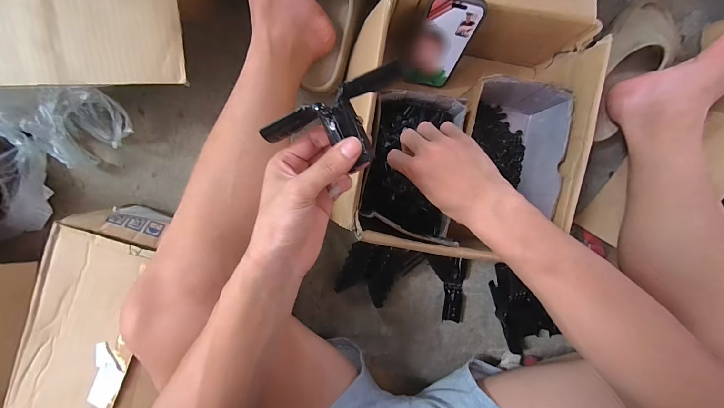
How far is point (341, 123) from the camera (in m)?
0.231
